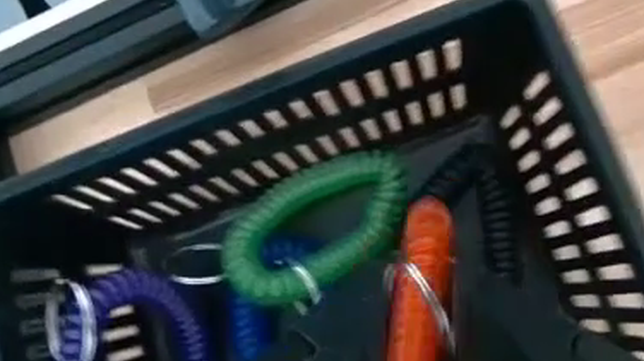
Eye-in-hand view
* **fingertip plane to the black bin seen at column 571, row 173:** 3.4 centimetres
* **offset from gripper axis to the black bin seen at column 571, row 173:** right 3.9 centimetres; up 1.3 centimetres
